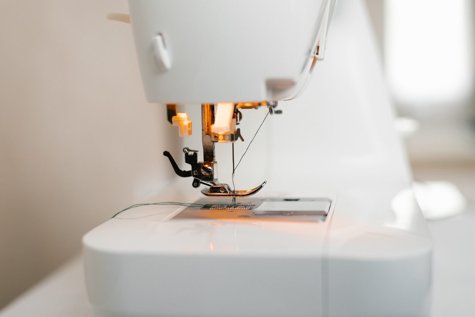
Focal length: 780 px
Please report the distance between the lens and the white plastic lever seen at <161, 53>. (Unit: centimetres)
around 37.9 centimetres
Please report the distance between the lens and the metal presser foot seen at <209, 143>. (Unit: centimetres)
around 41.9 centimetres
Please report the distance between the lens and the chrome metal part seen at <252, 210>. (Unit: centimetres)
around 42.3 centimetres
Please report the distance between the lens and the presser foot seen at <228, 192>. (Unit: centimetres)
around 42.6 centimetres
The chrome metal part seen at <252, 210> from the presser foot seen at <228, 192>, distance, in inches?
around 0.7 inches
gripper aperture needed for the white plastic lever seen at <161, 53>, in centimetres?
around 0.7 centimetres
